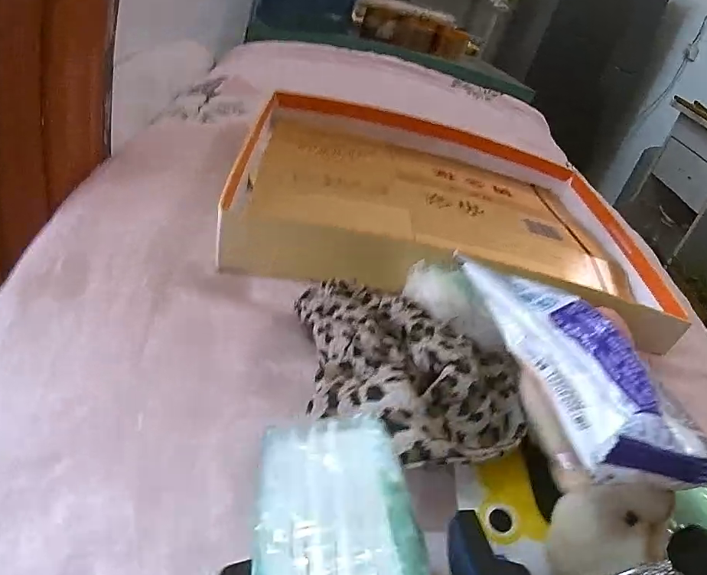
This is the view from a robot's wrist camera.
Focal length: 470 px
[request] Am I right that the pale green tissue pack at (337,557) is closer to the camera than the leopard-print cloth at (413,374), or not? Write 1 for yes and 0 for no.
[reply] 1
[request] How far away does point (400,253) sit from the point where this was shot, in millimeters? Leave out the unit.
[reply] 229
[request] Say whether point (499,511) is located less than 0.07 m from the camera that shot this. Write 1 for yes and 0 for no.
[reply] 0
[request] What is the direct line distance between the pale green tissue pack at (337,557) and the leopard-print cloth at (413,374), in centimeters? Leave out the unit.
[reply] 8.4
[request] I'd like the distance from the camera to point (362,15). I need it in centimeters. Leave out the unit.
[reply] 121.7
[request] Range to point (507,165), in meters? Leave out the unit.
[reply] 0.437
